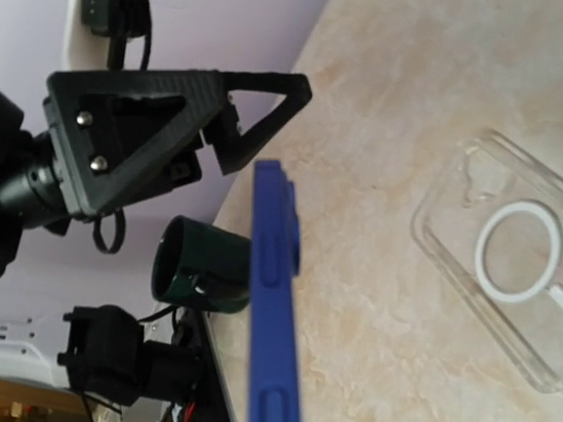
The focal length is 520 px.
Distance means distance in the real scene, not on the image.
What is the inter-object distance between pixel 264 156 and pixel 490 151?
0.33 meters

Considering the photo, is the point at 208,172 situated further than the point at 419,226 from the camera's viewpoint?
Yes

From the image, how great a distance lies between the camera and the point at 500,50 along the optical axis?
1.053 feet

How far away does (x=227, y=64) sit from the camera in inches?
24.88

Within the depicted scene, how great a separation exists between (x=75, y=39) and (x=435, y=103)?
24.5 cm

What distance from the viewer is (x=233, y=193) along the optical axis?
2.114ft

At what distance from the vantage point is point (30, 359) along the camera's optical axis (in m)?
0.46

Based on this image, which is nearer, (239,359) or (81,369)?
(81,369)

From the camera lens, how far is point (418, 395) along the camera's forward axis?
0.30 metres

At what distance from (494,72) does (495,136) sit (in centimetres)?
4.7

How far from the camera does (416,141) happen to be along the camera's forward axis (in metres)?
0.37

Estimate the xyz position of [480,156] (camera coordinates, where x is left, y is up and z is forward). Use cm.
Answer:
(-12.3, 3.4, 31.3)

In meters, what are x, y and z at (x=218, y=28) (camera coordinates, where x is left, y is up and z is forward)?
(0.074, 0.220, 0.605)

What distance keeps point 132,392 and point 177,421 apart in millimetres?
125

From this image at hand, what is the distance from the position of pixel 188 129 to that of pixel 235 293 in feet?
1.03

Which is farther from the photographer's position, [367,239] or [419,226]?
[367,239]

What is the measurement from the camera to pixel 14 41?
21.30 inches

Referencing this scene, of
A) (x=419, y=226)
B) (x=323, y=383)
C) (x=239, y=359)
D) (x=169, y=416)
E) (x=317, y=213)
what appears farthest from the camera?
(x=169, y=416)

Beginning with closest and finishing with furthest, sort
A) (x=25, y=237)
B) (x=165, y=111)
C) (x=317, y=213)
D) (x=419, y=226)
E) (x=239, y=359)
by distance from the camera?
1. (x=165, y=111)
2. (x=419, y=226)
3. (x=317, y=213)
4. (x=239, y=359)
5. (x=25, y=237)

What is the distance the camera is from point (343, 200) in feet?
1.42

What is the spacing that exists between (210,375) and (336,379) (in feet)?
0.67

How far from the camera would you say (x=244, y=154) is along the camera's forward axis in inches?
12.36

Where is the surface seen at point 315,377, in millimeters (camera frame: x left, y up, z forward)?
(-26, -127, 390)
